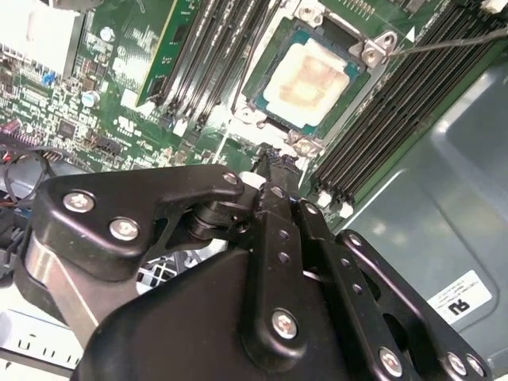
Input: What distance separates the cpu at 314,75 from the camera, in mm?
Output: Roughly 191 millimeters from the viewpoint.
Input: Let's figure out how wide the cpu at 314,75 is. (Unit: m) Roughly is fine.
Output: 0.04 meters, roughly.
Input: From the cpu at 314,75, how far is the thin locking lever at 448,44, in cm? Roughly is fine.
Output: About 8 centimeters, straight-line.
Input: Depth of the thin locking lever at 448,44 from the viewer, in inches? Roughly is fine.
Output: Its depth is about 7 inches.
